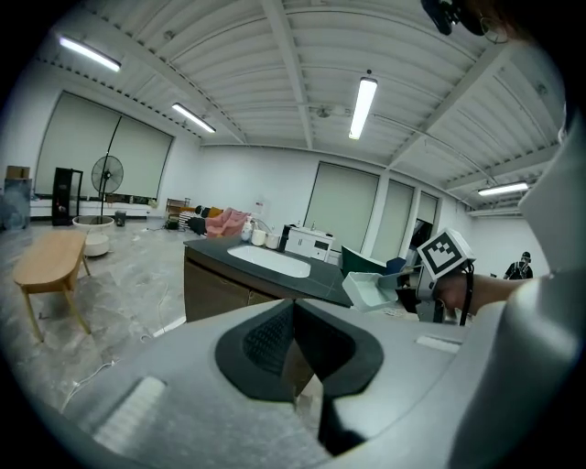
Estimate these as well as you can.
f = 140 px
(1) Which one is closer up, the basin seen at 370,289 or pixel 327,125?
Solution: The basin seen at 370,289
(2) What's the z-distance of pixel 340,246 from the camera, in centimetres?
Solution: 342.2 centimetres
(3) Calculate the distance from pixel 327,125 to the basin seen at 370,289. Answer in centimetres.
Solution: 309.8 centimetres
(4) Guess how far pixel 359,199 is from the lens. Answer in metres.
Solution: 3.264 metres
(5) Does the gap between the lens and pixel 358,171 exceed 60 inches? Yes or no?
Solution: Yes
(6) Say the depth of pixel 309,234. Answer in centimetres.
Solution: 290.1 centimetres
